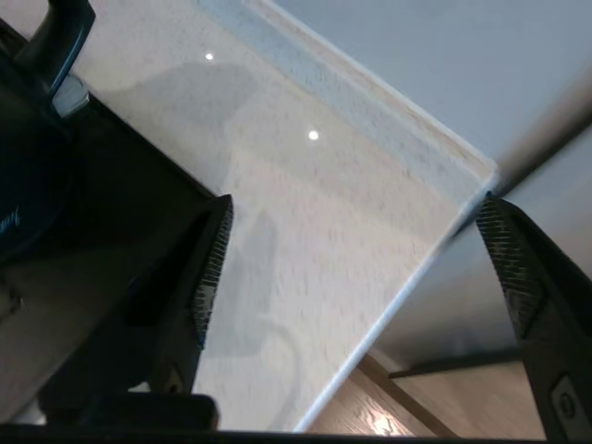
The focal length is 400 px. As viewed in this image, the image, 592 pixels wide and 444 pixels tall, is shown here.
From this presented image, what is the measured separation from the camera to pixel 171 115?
322 millimetres

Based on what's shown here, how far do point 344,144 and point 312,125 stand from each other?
0.030 m

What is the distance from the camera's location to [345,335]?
263 millimetres

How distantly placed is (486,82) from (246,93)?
0.608 ft

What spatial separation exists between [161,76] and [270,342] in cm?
23.2

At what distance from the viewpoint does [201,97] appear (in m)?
0.329

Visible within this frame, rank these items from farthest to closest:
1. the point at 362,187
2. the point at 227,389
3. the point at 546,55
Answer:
1. the point at 362,187
2. the point at 227,389
3. the point at 546,55

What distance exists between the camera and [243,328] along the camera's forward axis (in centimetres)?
25.9

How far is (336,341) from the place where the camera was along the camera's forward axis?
26.1cm

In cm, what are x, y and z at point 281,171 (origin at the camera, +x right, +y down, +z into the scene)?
(-1.1, -3.8, 30.7)

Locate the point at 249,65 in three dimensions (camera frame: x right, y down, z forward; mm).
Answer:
(-39, -132, 340)

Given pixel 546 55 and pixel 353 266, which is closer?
pixel 546 55

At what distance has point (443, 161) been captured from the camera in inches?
11.38

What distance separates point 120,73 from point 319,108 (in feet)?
0.539

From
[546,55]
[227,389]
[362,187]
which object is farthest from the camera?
[362,187]

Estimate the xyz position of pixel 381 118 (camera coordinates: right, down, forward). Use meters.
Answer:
(0.066, -0.080, 0.303)

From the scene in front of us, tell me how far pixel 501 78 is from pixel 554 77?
0.093ft

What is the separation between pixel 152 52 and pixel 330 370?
293mm

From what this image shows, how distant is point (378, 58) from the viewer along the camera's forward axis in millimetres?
277

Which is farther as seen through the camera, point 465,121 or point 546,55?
point 465,121

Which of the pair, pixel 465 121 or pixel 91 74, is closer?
pixel 465 121

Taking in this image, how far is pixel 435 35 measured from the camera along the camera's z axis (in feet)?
0.762

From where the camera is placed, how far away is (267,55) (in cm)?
33.3
